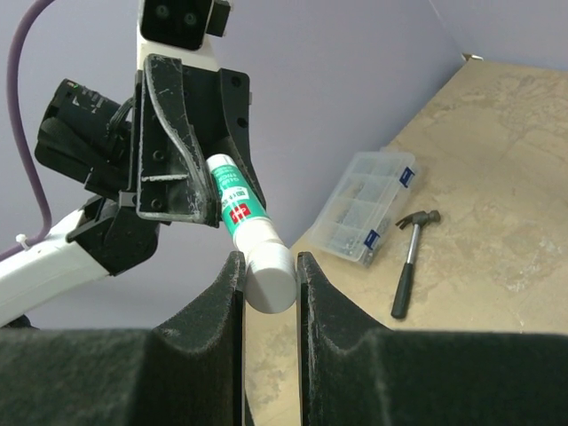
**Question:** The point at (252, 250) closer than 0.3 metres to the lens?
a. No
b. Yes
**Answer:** b. Yes

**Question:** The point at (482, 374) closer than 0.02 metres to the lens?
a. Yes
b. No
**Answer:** b. No

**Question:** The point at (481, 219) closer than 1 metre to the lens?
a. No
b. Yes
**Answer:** b. Yes

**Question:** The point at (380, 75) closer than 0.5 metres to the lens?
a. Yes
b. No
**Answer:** b. No

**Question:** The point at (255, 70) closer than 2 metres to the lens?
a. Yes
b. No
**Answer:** a. Yes

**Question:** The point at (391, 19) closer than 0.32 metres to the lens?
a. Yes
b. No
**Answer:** b. No

